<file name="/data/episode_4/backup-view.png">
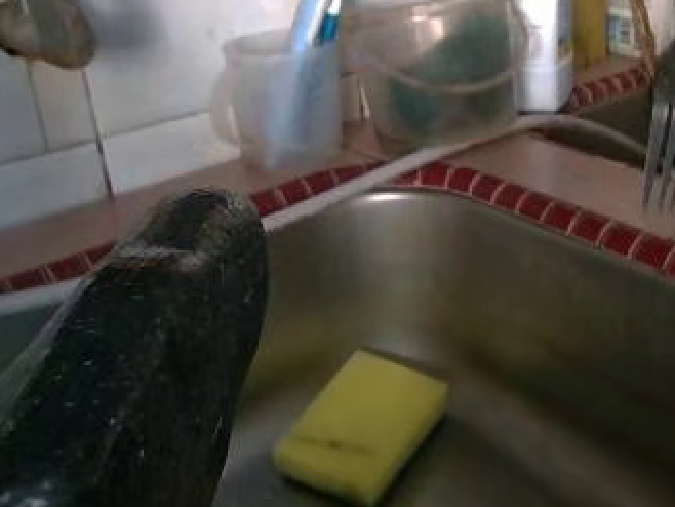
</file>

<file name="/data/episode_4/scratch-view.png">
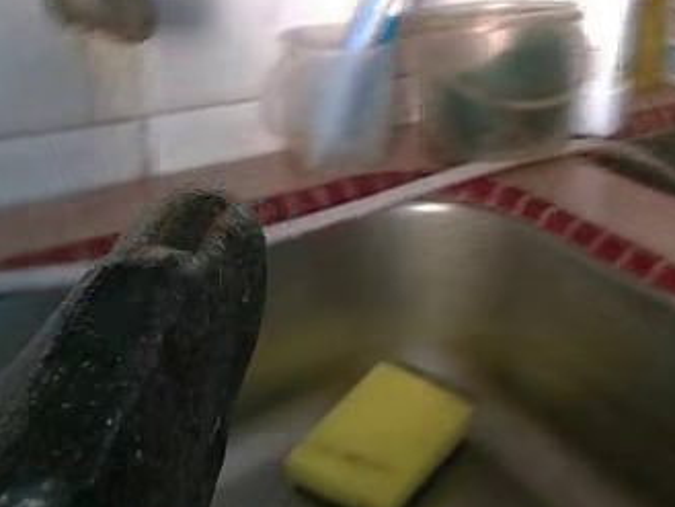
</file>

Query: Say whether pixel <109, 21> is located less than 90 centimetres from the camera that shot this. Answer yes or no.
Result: Yes
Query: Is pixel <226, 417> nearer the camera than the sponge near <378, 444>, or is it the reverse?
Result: Pixel <226, 417>
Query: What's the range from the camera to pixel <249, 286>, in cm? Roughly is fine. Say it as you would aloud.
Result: Ten centimetres
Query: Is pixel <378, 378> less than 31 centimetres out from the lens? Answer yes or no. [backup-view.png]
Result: No
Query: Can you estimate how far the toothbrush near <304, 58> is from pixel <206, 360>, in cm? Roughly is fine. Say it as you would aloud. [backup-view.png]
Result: Forty-two centimetres
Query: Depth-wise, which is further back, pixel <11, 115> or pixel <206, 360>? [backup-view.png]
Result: Pixel <11, 115>
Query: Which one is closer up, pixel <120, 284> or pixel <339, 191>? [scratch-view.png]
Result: Pixel <120, 284>
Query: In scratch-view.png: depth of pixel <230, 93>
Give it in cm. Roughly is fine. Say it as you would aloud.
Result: Fifty centimetres
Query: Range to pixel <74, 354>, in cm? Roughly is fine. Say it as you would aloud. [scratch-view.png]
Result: Seven centimetres
